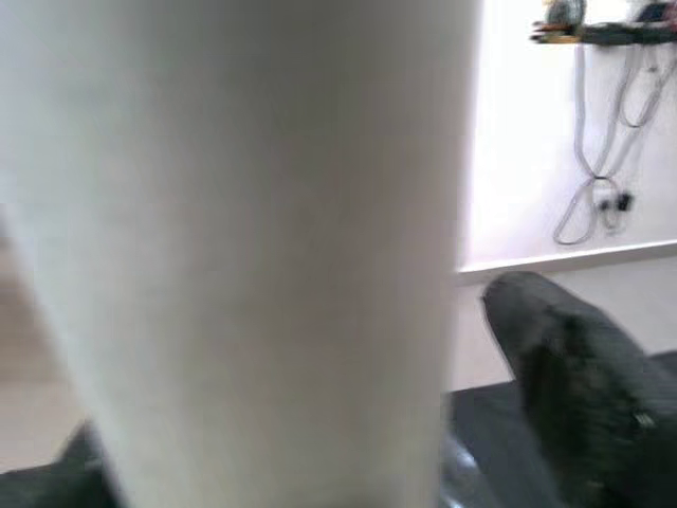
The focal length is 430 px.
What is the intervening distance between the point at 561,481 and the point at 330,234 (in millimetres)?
55

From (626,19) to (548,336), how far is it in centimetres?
136.2

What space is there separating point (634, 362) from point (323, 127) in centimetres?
5.6

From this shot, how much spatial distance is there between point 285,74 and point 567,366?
0.061 metres

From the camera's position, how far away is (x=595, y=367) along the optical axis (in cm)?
6.4

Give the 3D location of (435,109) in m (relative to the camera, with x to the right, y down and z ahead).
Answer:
(0.010, -0.014, 0.042)

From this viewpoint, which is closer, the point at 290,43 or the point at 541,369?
the point at 290,43

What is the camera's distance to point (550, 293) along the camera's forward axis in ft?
0.250

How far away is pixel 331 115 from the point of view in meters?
0.043

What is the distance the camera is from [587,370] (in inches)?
2.57

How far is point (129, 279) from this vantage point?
1.88 inches

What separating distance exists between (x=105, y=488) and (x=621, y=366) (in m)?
0.078

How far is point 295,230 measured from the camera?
0.047 metres

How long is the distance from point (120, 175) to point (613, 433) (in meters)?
0.073

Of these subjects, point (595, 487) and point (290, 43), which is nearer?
point (290, 43)

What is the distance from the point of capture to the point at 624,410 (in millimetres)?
61

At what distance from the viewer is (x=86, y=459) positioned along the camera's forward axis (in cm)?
6.5

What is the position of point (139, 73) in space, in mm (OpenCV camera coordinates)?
(-19, -17, 41)

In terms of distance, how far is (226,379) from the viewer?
2.08 inches

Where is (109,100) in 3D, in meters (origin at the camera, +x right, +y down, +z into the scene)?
(-0.022, -0.015, 0.041)

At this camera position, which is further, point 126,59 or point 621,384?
point 621,384
